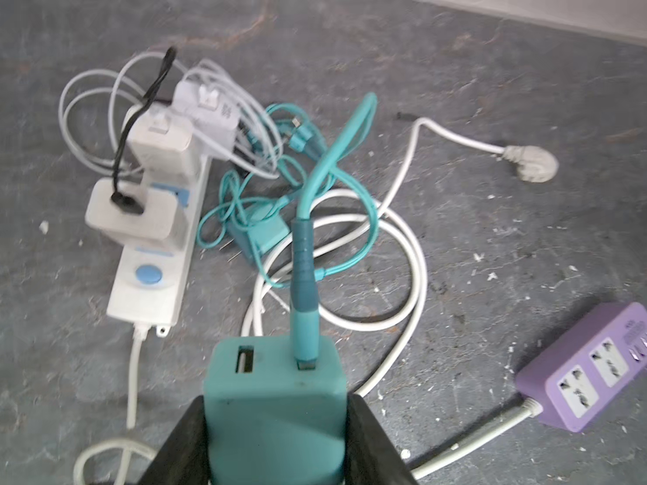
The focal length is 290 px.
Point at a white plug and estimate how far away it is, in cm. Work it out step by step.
Position in the image: (534, 159)
Opposite edges: (530, 145), (530, 181)
Size in pixels = 181 - 145 = 36 px
True size ≈ 3.9 cm
Distance = focal length · true size / size in pixels = 290 · 3.9 / 36 = 31.4 cm
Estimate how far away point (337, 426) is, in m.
0.081
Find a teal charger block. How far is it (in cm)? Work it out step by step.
Position in the image: (275, 408)
Opposite edges: (207, 429), (345, 422)
Size in pixels = √((345 - 207)² + (429 - 422)²) = 138 px
True size ≈ 3.8 cm
Distance = focal length · true size / size in pixels = 290 · 3.8 / 138 = 8.0 cm
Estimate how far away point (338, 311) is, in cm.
28.8
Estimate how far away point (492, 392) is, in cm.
29.5
